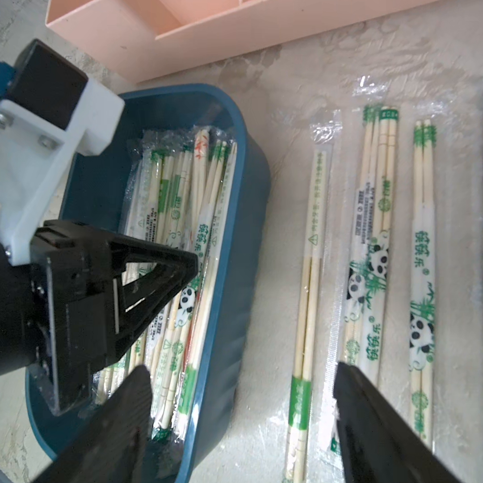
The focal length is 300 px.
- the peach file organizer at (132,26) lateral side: left
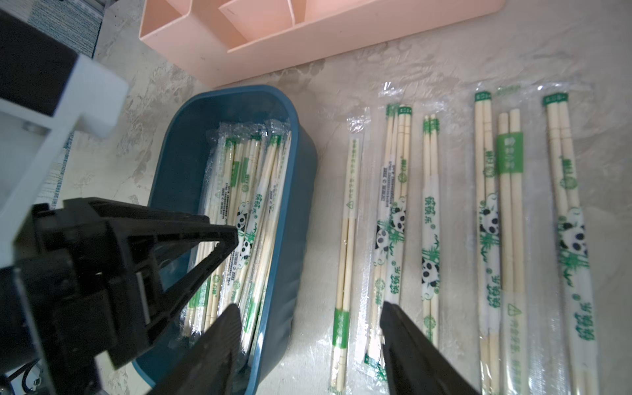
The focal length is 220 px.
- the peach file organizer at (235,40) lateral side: left
